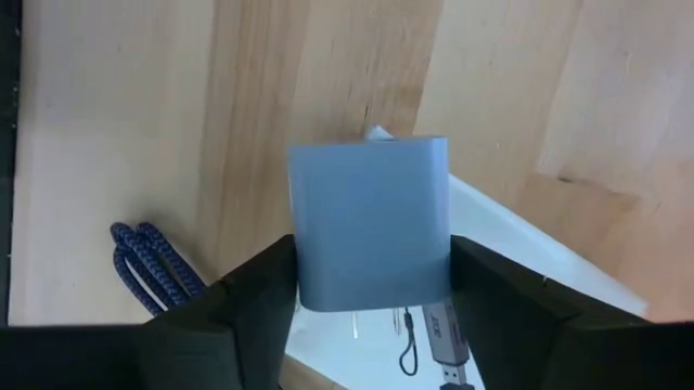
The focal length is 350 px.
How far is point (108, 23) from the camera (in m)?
0.12
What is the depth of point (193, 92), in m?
0.13
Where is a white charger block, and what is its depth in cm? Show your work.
Position in the image: (370, 187)
Endpoints: (366, 143), (378, 307)
Span in pixels = √((378 - 366)² + (307 - 143)²) = 164 px
Real span ≈ 4.3 cm
Distance = focal length × real span / span in pixels = 350 × 4.3 / 164 = 9.2 cm
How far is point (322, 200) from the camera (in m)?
0.09
